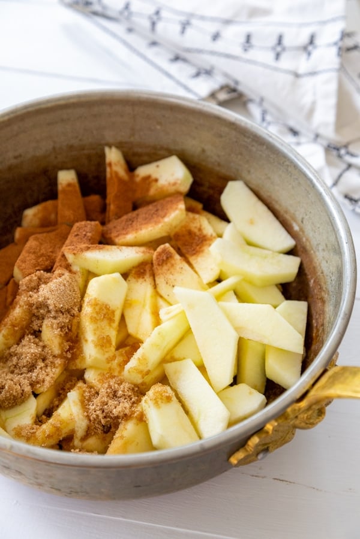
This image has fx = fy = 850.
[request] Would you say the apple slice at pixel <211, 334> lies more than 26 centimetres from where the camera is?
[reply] Yes.
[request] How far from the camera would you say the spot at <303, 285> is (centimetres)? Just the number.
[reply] 54.3
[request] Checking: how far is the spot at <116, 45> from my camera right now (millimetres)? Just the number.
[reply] 707
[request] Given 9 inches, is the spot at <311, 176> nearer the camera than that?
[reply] No.
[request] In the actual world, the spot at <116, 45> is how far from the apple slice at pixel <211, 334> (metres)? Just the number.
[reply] 0.317
